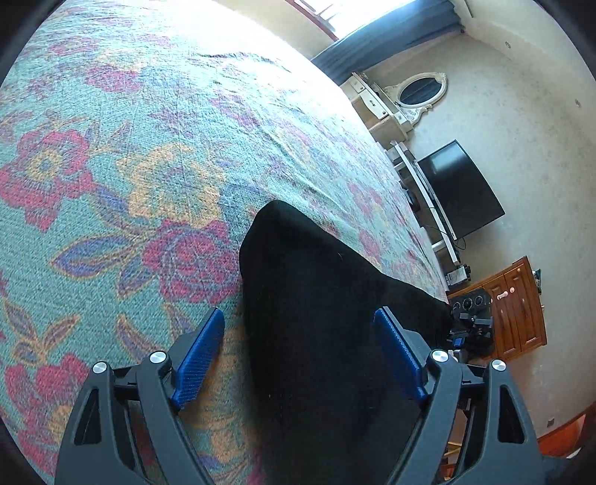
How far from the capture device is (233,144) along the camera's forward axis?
18.3 cm

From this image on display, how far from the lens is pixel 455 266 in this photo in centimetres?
146.7

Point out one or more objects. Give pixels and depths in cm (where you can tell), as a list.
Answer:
- wooden cabinet [518, 310]
- folded black pants [320, 328]
- dark television [460, 190]: 146.3 cm
- oval mirror [421, 91]
- floral bedspread [157, 157]: 11.5 cm

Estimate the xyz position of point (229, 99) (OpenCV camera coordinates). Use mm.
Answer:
(-80, -172, 215)

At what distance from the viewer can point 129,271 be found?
8.1 cm

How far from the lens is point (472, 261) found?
152.8 centimetres

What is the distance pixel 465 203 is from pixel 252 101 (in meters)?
1.812

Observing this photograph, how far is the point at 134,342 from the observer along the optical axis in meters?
0.070

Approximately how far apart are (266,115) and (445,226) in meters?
1.729

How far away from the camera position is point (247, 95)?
25.6 centimetres

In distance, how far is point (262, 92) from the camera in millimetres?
302

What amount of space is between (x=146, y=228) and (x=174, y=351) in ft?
0.204

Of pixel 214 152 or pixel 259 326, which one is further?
pixel 214 152

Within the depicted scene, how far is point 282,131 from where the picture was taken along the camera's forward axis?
0.271 metres

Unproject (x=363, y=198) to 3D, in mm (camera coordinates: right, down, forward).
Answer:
(118, -89, 389)

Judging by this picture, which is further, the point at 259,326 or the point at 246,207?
the point at 246,207

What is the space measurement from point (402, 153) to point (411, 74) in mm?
1530

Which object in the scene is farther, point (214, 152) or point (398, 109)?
point (398, 109)
